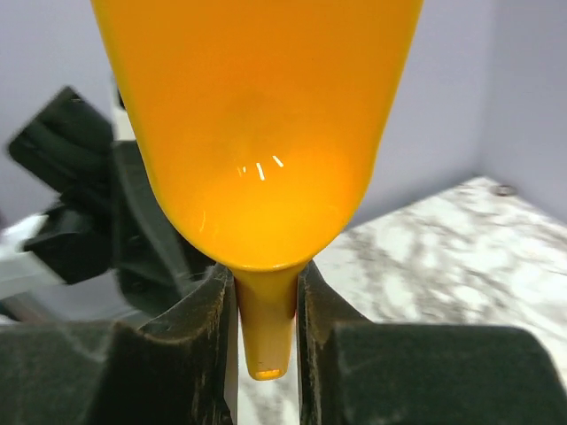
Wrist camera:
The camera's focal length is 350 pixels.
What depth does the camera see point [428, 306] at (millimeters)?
about 611 mm
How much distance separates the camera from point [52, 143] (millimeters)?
about 244 mm
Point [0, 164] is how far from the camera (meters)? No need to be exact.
about 0.56 m
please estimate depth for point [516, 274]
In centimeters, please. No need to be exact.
about 61 cm
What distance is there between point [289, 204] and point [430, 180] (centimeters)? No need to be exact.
about 83 cm
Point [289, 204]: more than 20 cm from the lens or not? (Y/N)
N
